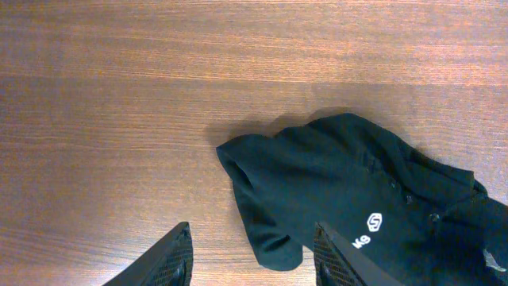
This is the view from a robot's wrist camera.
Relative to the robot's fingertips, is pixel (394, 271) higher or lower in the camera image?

Lower

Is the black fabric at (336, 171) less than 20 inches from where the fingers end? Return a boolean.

True

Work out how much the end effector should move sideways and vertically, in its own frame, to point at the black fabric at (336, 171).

Right: 4.0 inches and down: 3.9 inches

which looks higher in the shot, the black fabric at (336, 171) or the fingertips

The black fabric at (336, 171)

